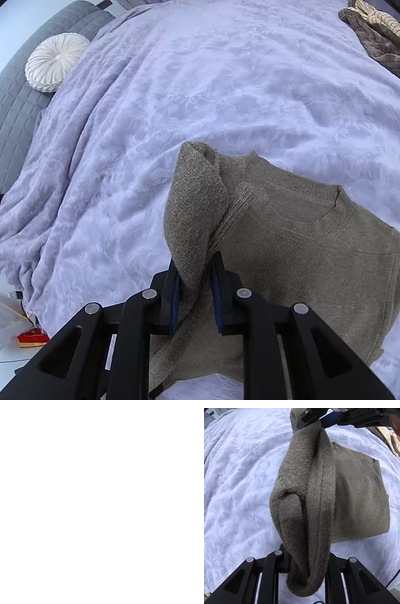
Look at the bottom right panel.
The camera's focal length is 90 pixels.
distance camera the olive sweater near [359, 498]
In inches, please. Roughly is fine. I'd say 9 inches.
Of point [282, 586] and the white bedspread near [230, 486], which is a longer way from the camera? The white bedspread near [230, 486] is the farther one.
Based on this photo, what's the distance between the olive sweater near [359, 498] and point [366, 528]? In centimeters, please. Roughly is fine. Estimated: 9 centimeters.
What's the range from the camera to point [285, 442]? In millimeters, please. It's 273 millimeters away.
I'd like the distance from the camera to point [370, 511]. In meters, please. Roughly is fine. I'd estimate 0.21 meters.
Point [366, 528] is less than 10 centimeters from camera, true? No.
